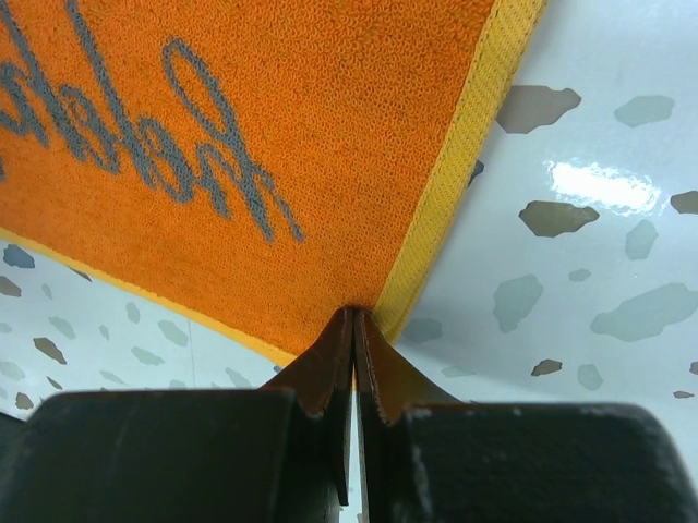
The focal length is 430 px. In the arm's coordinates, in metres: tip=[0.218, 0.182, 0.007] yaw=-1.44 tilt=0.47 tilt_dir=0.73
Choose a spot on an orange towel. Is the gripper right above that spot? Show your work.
Orange towel: pixel (253, 162)
Where the gripper would land: (353, 319)
Gap right in the image ≈ -0.030 m
Gap up in the image ≈ 0.052 m
Image right, in the arm's axes = (cos(yaw), sin(yaw)) = (cos(-1.44), sin(-1.44)) = (0.130, -0.991)
Image up, in the arm's axes = (-sin(yaw), cos(yaw)) = (0.991, 0.130)
Move = gap right × image right + gap up × image up = -0.030 × (0.130, -0.991) + 0.052 × (0.991, 0.130) = (0.048, 0.036) m
Target = tip + move = (0.218, 0.182) + (0.048, 0.036) = (0.266, 0.218) m
Distance to move = √(0.048² + 0.036²) = 0.060 m
Lined up (within 0.02 m)? 0.060 ≥ 0.02, so no
